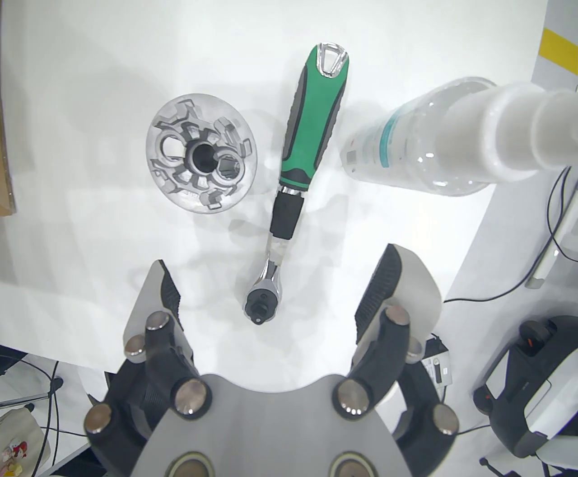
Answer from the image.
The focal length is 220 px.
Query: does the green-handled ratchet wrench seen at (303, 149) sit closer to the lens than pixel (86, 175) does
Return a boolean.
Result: true
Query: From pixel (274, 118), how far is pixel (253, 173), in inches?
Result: Just about 2.5 in.
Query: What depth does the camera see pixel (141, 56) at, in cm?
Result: About 14.4 cm.
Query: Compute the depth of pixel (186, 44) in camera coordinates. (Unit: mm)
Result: That's 142 mm.
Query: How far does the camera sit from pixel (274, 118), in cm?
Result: About 15.6 cm.
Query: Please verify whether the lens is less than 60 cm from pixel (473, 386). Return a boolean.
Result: false
